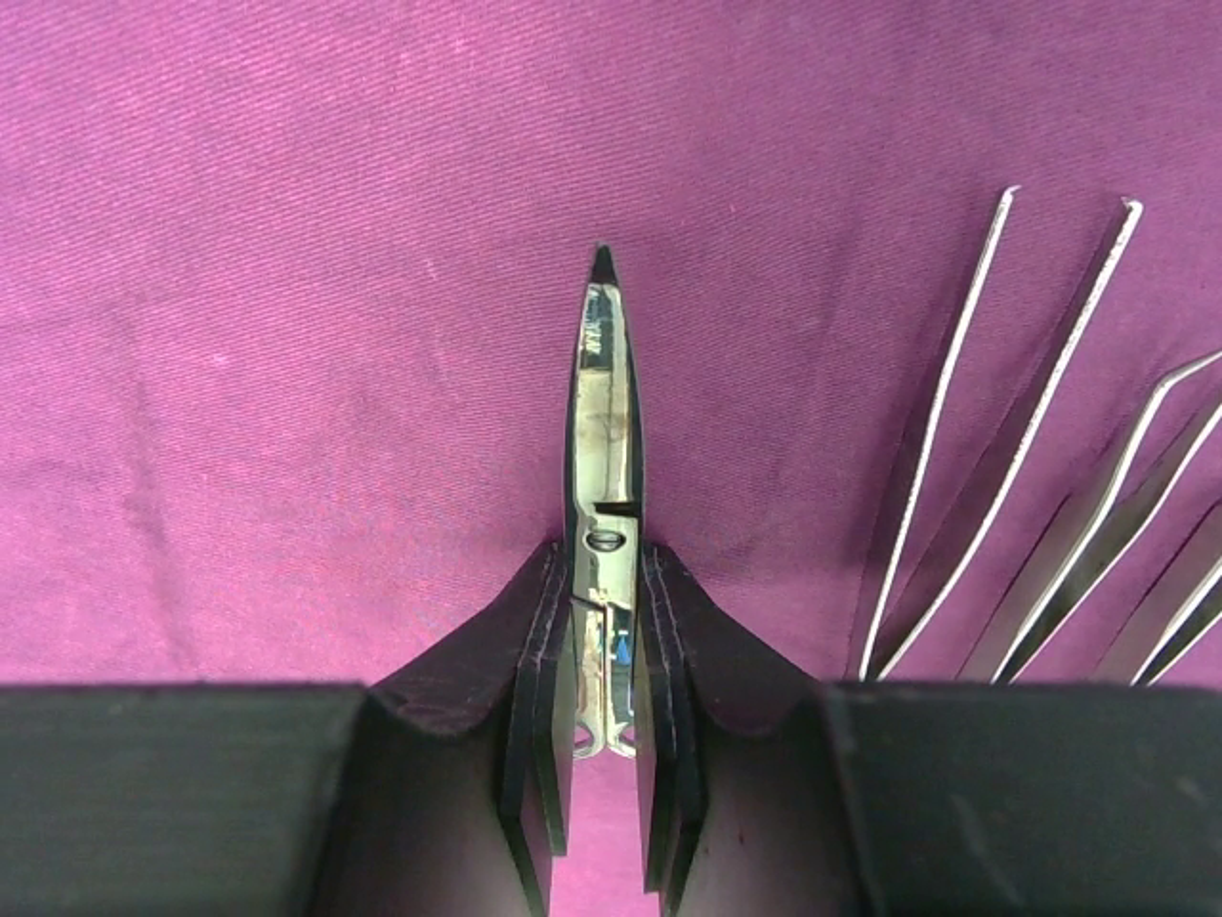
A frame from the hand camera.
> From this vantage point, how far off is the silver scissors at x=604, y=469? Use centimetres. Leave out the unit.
12.4
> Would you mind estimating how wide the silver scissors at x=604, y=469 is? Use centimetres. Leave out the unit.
1.3
